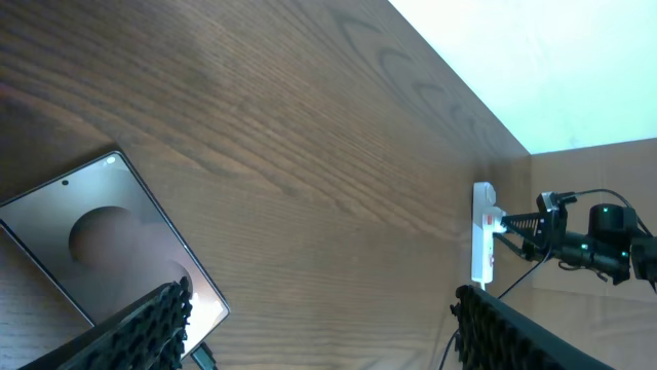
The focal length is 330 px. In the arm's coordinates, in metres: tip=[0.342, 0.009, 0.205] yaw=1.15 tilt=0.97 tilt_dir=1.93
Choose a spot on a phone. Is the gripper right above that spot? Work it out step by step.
Phone: at (89, 225)
Spot straight below the gripper: (123, 262)
Gap right in the picture ≈ -0.022 m
Gap up in the picture ≈ 0.025 m
Picture right, in the arm's axes = (cos(yaw), sin(yaw)) = (cos(1.15), sin(1.15)) = (0.408, 0.913)
Picture up, in the arm's axes = (-sin(yaw), cos(yaw)) = (-0.913, 0.408)
Move = gap right × picture right + gap up × picture up = -0.022 × (0.408, 0.913) + 0.025 × (-0.913, 0.408) = (-0.032, -0.010) m
Target = tip + move = (0.342, 0.009) + (-0.032, -0.010) = (0.310, -0.001) m
Distance to move = √((-0.032)² + (-0.010)²) = 0.034 m
Lined up (within 0.02 m)? 0.034 ≥ 0.02, so no
